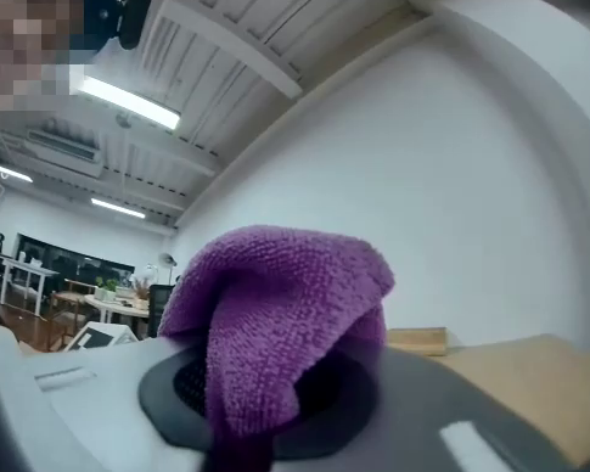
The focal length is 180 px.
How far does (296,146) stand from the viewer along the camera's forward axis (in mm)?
1518

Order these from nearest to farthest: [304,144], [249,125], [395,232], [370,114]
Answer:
[395,232]
[370,114]
[304,144]
[249,125]

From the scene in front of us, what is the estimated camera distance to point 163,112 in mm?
1163

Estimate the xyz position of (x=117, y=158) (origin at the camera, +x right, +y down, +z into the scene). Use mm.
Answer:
(-3044, -1360, 2170)

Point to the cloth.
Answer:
(286, 296)

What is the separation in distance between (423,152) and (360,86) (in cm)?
78.0

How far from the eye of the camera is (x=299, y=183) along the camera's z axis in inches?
55.48

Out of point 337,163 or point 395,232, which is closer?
point 395,232

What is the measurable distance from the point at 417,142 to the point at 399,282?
0.701m

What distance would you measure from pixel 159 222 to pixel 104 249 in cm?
157.4

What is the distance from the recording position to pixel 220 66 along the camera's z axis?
4.211 feet

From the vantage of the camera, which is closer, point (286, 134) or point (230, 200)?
point (286, 134)

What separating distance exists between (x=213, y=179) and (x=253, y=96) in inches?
54.32

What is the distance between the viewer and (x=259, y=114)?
1.884m

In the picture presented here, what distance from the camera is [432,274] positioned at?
695 millimetres

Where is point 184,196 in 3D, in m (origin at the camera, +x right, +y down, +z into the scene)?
(-2.414, -0.875, 3.541)

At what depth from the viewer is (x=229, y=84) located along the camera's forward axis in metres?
1.488

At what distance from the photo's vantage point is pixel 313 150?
1.370m
